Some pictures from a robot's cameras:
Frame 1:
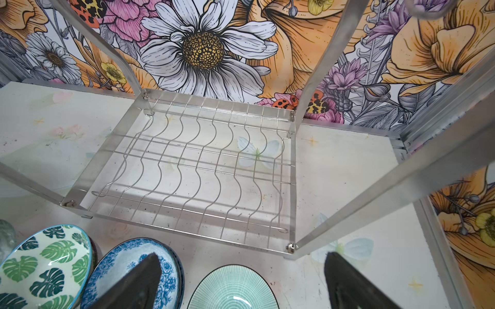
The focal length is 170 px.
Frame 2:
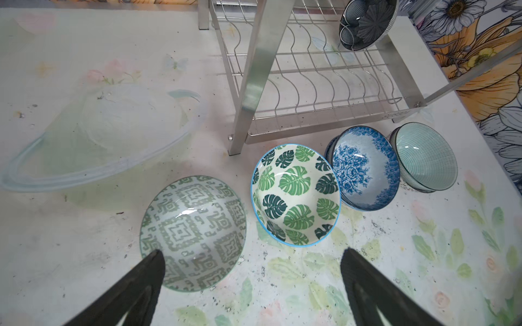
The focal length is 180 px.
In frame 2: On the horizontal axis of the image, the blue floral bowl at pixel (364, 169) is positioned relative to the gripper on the right.
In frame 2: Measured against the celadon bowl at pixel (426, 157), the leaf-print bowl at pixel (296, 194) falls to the left in the image.
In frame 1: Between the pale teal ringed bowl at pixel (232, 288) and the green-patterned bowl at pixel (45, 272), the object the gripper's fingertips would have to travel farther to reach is the green-patterned bowl.
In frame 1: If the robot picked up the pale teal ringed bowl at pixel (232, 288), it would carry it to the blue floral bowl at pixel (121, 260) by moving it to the left in the frame.
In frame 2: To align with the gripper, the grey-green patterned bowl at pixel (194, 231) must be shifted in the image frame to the right.
